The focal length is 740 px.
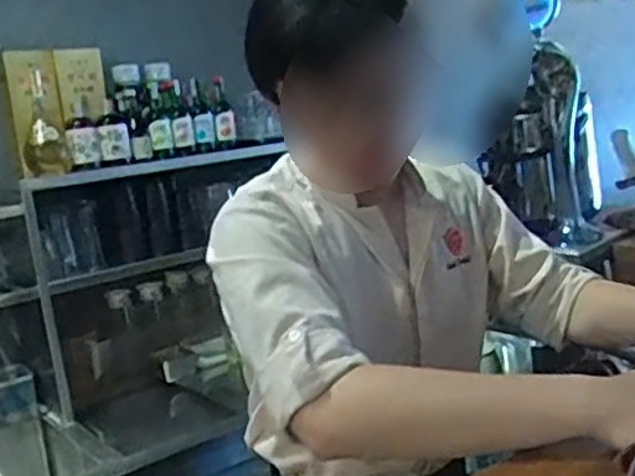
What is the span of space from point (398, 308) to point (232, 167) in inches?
46.74

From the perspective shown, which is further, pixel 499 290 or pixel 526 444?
pixel 499 290

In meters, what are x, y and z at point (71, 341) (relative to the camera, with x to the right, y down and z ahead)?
(-0.660, 0.278, 1.973)

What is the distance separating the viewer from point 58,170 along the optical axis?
73.26 inches

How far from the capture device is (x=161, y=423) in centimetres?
202.9

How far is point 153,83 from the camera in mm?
1982

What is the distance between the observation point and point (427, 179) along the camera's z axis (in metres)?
0.98

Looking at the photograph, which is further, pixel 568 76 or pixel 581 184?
pixel 581 184

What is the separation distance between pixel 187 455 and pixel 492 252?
3.243 ft

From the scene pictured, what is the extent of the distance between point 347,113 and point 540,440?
0.41m

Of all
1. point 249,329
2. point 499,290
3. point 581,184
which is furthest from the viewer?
point 581,184

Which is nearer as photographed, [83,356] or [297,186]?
[297,186]

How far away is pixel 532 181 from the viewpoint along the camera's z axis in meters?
1.58

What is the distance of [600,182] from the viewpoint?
1.56 meters

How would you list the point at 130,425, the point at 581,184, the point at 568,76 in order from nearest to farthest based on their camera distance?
the point at 568,76, the point at 581,184, the point at 130,425

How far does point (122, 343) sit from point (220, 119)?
67.6cm

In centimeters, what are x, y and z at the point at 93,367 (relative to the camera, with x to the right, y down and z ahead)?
(-61.0, 35.3, 200.7)

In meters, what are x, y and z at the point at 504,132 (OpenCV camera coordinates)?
(0.391, -0.222, 1.545)

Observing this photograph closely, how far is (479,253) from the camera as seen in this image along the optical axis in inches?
39.66

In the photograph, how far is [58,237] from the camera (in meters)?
1.86

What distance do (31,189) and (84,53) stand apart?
0.38 meters

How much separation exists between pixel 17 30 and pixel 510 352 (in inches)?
58.82

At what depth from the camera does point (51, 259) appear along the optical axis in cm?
182.4
